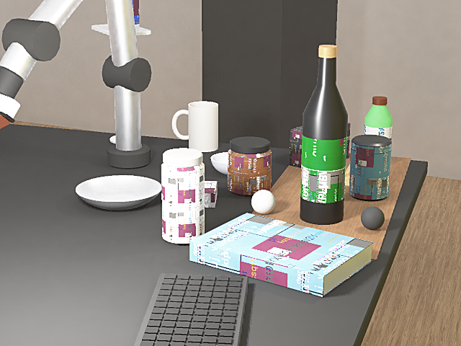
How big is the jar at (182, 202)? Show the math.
Physical size ≈ 15.5 cm
Opposite edges: (182, 148), (182, 245)
Size in the image = 245 - 148 = 97 px
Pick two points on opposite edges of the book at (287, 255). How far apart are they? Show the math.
Physical size ≈ 24.6 cm
Opposite edges: (201, 235), (356, 271)
Size in the image = sqrt((356 - 201)^2 + (271 - 235)^2) = 159 px
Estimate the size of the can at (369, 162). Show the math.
Physical size ≈ 12.2 cm
Opposite edges: (368, 201), (371, 135)
Size in the image = sqrt((371 - 368)^2 + (201 - 135)^2) = 66 px
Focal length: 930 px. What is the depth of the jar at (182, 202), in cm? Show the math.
Distance from the camera = focal length * physical size / size in the image = 930 * 15.5 / 97 = 148.6 cm
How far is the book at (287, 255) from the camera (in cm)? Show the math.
Distance from the camera = focal length * physical size / size in the image = 930 * 24.6 / 159 = 143.9 cm
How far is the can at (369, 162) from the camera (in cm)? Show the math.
Distance from the camera = focal length * physical size / size in the image = 930 * 12.2 / 66 = 171.9 cm
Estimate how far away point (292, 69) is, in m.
2.884
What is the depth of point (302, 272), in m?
1.324
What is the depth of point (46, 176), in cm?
185.1
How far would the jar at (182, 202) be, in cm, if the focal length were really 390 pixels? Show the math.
Distance from the camera = focal length * physical size / size in the image = 390 * 15.5 / 97 = 62.3 cm
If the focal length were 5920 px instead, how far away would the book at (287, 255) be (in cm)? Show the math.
Distance from the camera = focal length * physical size / size in the image = 5920 * 24.6 / 159 = 915.9 cm
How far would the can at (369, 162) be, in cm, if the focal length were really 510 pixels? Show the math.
Distance from the camera = focal length * physical size / size in the image = 510 * 12.2 / 66 = 94.3 cm
